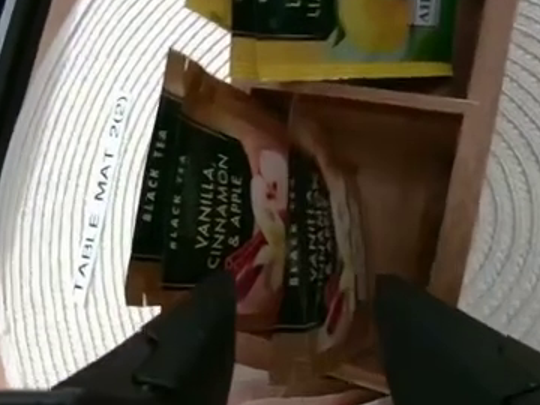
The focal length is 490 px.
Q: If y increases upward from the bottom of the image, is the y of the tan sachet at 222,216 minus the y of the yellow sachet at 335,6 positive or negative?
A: negative
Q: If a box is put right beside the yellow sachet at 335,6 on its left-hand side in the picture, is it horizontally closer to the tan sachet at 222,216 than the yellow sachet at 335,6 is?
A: yes
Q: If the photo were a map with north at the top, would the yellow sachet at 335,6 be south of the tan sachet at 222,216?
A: no
